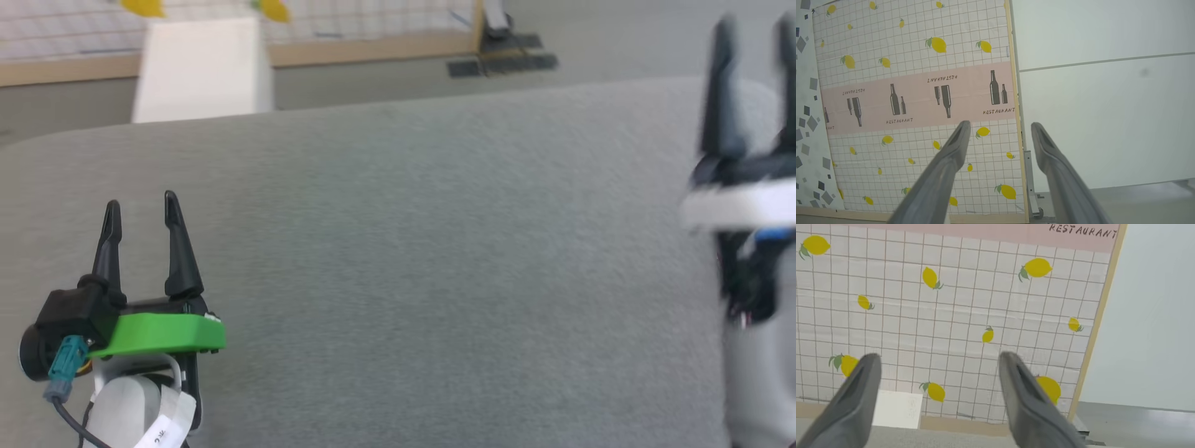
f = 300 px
Operator: How far apart are point x=886, y=243 and the panel at x=879, y=297 in real space, point to point? No need to be exact. Reply in plain English.
Robot: The estimated distance from the panel at x=879, y=297 to point x=886, y=243 is 15 cm.
Operator: Can you tell how far the panel at x=879, y=297 is from the camera? No need to be exact. Reply in plain English.
Robot: Relative to the camera, the panel at x=879, y=297 sits at a depth of 78 cm.
Operator: what depth is point x=1183, y=362 at
No need to be exact. Reply in plain English.
Robot: From the lens, point x=1183, y=362 is about 123 cm away.
Operator: Give me the direct distance from point x=1138, y=445 to point x=1183, y=362. No need to be exact. Reply in plain English.
Robot: The 3D distance between point x=1138, y=445 and point x=1183, y=362 comes to 34 cm.
Operator: Point x=1138, y=445 or point x=912, y=281: which one is farther away from the camera? Reply in plain English.
Robot: Between point x=1138, y=445 and point x=912, y=281, the one lying at greater depth is point x=1138, y=445.
Operator: Estimate depth: point x=886, y=243. No need to be exact. Reply in plain English.
Robot: Point x=886, y=243 sits 74 cm from the camera.
Operator: How far is point x=1061, y=386 from me, looking through this camera? No need to be exact. Reply in plain English.
Robot: The camera sees point x=1061, y=386 at a depth of 96 cm.
Operator: Depth of point x=859, y=303 from the viewer? No need to be exact. Reply in plain English.
Robot: From the lens, point x=859, y=303 is about 78 cm away.
